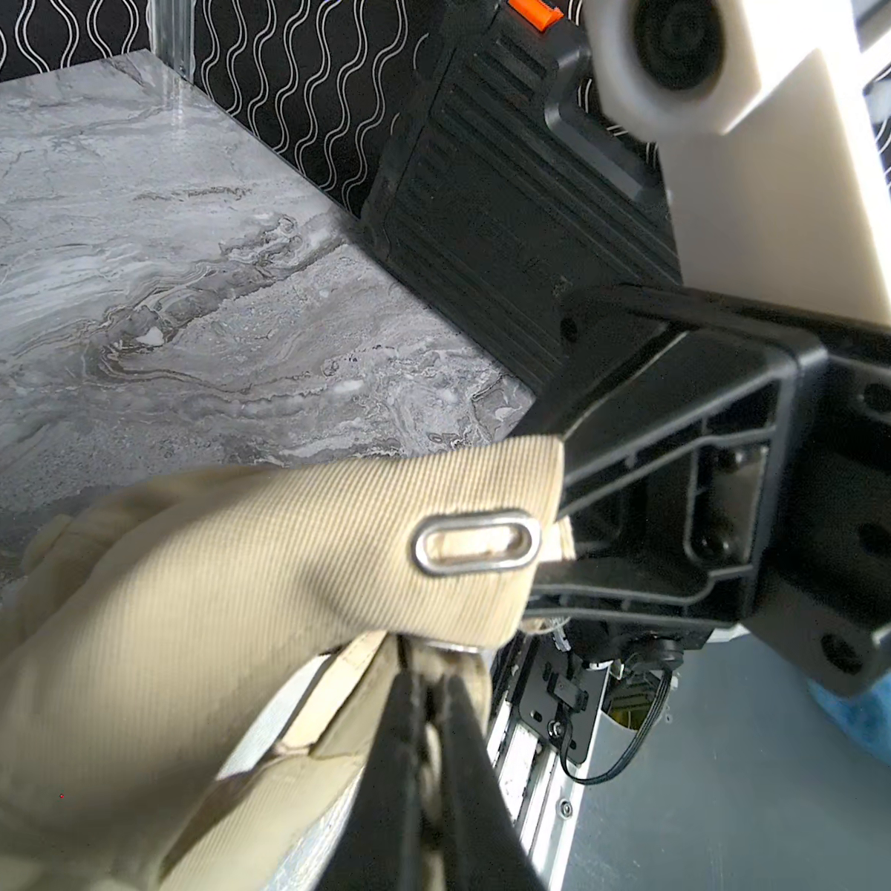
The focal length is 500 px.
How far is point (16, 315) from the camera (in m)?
0.396
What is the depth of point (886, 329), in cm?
10.5
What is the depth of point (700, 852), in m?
0.410
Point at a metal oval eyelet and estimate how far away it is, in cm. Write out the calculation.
Pixel: (476, 543)
Opposite edges: (412, 549), (541, 536)
Size in the image = √((541 − 412)² + (549 − 536)²) = 130 px
Real size ≈ 2.4 cm
Distance = focal length × real size / size in the image = 500 × 2.4 / 130 = 9.2 cm
